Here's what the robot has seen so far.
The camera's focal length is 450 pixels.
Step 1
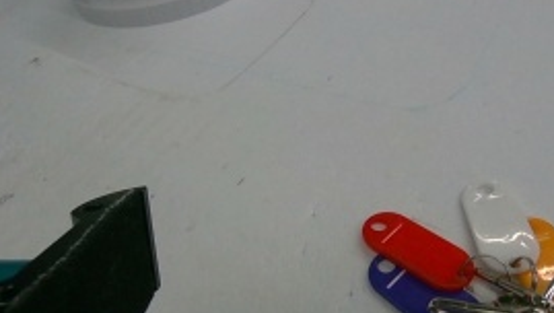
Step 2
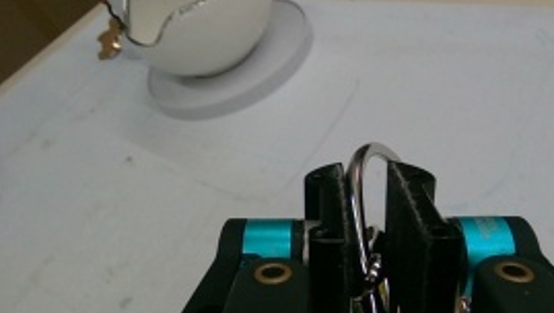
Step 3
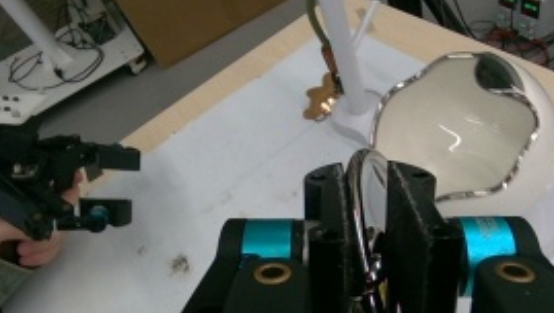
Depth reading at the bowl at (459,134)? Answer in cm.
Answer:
36.8
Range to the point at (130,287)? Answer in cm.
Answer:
43.0
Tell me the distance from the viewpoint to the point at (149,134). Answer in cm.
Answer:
61.1
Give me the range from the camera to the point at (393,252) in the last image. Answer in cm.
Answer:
9.3
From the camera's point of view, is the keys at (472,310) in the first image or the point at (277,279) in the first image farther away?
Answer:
point at (277,279) in the first image
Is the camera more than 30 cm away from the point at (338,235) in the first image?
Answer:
No.
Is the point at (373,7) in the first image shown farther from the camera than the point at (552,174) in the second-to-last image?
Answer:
Yes.
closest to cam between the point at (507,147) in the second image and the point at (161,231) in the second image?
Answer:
point at (507,147) in the second image
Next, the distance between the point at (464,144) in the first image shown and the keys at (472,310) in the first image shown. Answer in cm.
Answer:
9.3
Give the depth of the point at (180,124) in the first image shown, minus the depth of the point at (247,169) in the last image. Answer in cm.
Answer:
-21.8
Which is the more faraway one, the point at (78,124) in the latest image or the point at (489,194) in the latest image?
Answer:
point at (78,124) in the latest image
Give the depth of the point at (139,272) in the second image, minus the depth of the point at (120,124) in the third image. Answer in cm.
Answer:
-150.9
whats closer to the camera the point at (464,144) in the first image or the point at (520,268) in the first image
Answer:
point at (520,268) in the first image
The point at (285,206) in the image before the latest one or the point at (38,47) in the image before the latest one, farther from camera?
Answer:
point at (38,47) in the image before the latest one
